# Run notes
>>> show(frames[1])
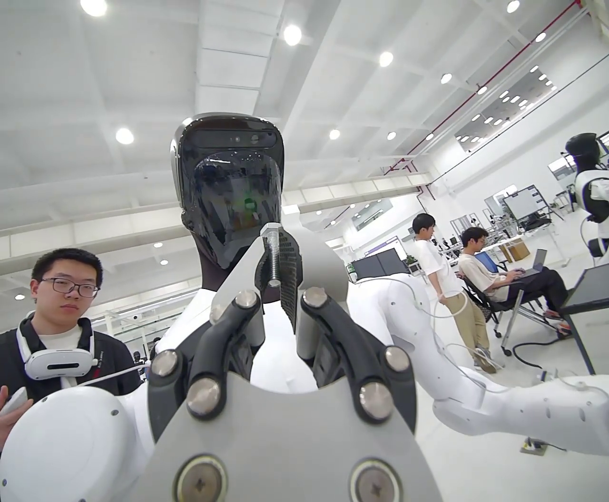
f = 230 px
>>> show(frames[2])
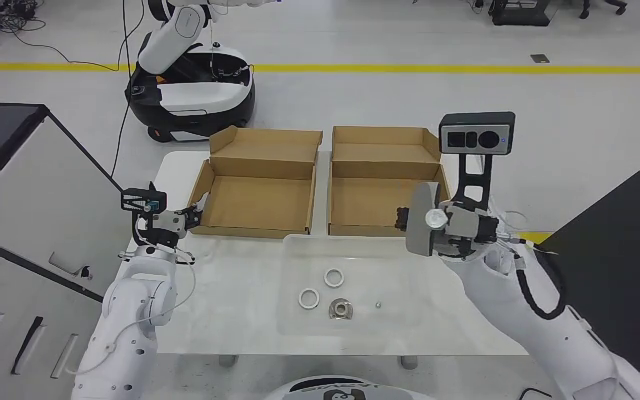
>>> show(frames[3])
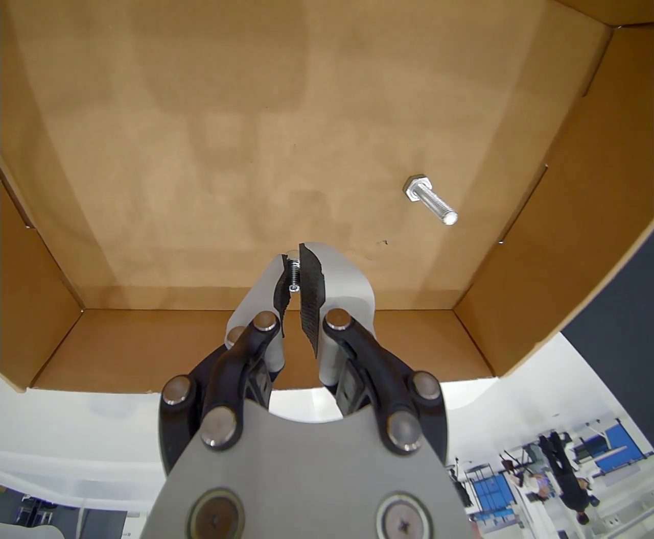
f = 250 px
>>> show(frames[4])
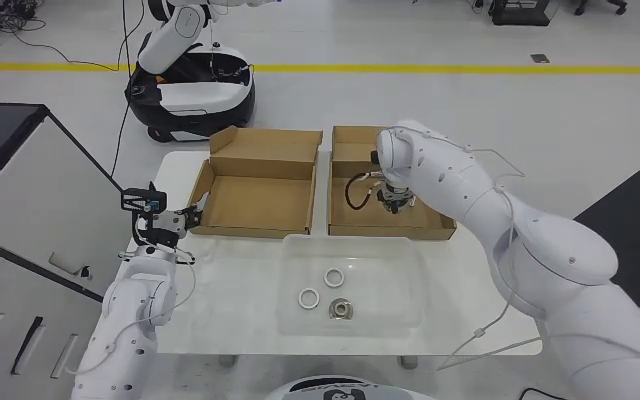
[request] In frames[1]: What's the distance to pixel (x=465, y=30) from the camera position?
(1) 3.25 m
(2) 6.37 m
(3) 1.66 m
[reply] (1) 3.25 m
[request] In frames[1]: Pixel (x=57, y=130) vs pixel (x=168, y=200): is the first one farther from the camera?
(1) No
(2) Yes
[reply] (1) No
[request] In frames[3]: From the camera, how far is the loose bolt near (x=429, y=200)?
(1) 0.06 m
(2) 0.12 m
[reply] (2) 0.12 m
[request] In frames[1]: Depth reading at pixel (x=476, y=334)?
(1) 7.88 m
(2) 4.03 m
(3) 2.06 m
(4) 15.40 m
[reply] (3) 2.06 m
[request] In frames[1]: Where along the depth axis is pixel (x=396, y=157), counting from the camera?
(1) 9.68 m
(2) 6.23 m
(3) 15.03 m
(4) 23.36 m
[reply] (2) 6.23 m
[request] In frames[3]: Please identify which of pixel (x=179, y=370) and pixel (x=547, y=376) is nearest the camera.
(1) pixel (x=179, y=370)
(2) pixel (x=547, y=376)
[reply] (1) pixel (x=179, y=370)
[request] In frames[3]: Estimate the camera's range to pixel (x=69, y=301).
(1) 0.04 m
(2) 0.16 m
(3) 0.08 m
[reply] (2) 0.16 m
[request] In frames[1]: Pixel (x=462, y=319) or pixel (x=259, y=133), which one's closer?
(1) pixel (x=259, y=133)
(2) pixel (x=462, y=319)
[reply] (1) pixel (x=259, y=133)
